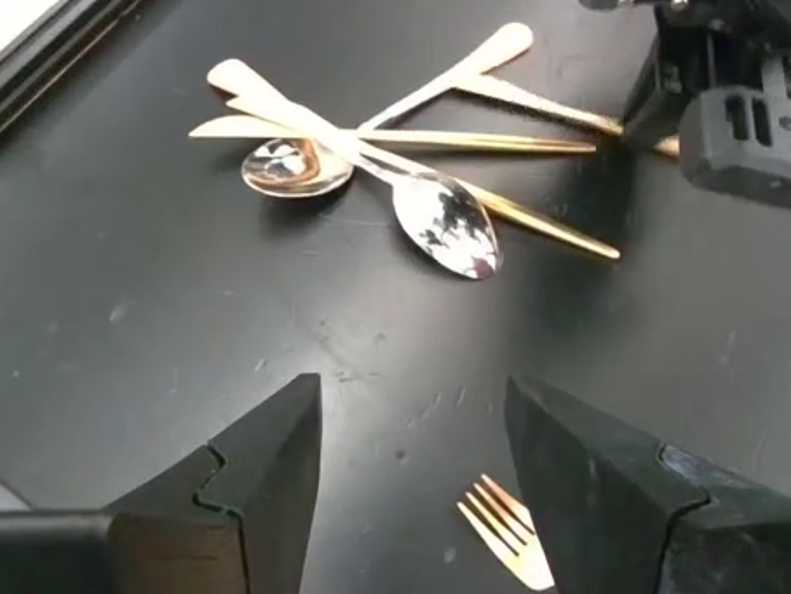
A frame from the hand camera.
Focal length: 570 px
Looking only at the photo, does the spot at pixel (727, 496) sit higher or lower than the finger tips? The spot at pixel (727, 496) is lower in the photo.
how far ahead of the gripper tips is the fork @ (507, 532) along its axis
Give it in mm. Approximately 96 mm.
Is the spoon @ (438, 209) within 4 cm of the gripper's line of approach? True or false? True
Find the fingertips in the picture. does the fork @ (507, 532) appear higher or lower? In the picture, the fork @ (507, 532) appears lower than the fingertips.
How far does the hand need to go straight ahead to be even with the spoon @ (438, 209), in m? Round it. 0.19 m forward.
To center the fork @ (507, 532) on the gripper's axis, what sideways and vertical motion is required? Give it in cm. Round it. Move 5 cm to the right and 12 cm down.
